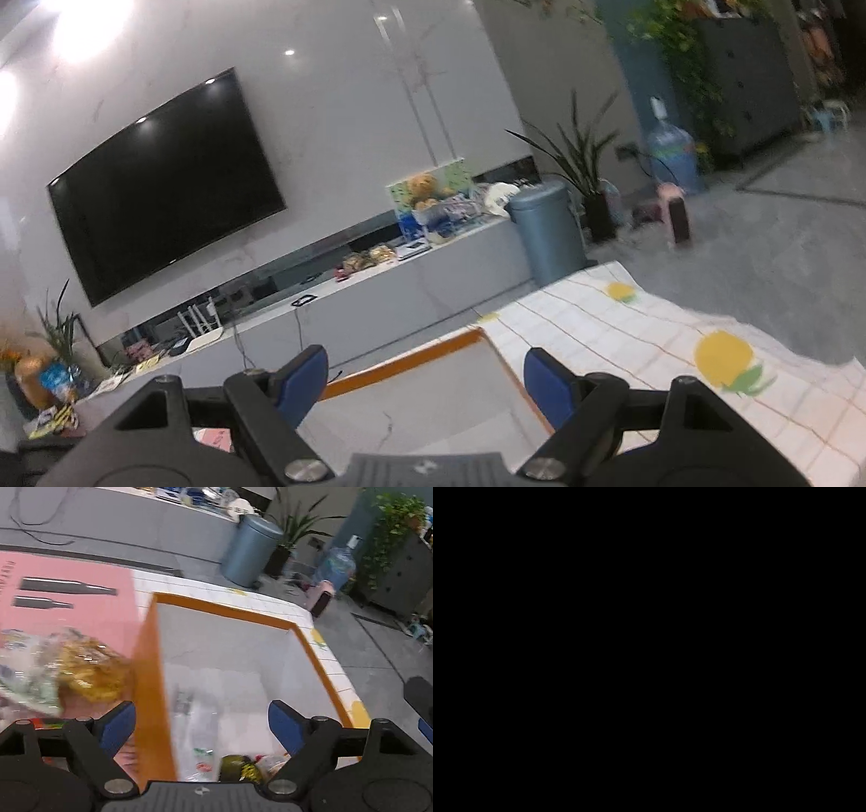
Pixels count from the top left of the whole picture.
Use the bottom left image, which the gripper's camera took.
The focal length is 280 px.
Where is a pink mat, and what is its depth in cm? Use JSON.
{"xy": [58, 591], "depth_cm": 40.0}
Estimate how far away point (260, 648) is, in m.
0.396
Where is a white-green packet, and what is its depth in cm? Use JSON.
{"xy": [17, 672], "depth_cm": 23.7}
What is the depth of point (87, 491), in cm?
116.1
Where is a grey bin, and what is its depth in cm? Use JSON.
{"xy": [249, 549], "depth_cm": 146.6}
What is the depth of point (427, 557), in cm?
204.6
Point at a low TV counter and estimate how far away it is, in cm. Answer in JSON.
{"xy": [88, 502], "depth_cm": 120.1}
